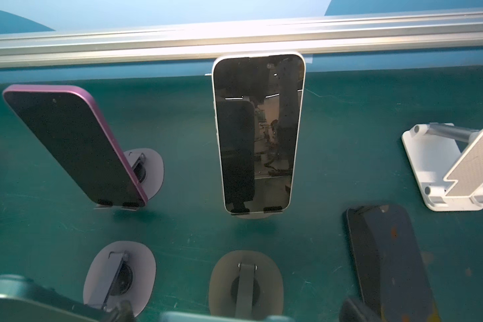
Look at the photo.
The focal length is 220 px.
Query: If the white stand at (451, 173) were slid straight up to the top edge of the photo, would it still be in the right half?
Result: Yes.
Query: A puck slides from the purple-edged phone at (57, 111) horizontally toward the left border of the image. Will it go over the image's central vertical line?
Result: No.
Query: If a printed copy of the photo were rotated by 180 degrees once, where would the white stand at (451, 173) be, right or left?
Result: Left.
